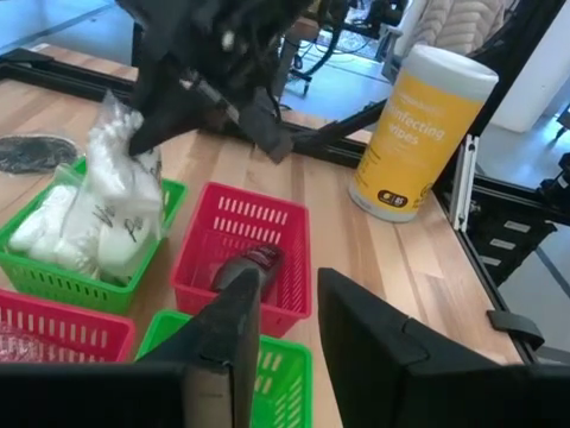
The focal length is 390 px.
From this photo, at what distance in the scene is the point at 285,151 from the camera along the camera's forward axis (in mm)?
272

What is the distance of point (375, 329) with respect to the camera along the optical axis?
0.231ft

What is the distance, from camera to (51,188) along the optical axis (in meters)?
0.325

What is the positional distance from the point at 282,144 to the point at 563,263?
2549 mm

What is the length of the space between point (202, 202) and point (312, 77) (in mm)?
3329

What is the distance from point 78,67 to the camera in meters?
0.632

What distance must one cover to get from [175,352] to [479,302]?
19.08 inches

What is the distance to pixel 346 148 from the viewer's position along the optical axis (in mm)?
670

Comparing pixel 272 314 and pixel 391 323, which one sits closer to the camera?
pixel 391 323

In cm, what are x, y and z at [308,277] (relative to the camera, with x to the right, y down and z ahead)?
(1.9, 5.4, 33.0)

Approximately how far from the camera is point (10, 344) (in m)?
0.233

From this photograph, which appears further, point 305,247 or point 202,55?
point 305,247

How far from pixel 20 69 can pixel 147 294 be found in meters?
0.481

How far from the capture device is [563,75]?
3.635 metres

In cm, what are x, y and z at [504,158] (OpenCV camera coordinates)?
(178.7, -45.2, 325.8)

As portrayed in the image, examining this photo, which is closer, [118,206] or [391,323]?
[391,323]

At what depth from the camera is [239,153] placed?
0.586 m
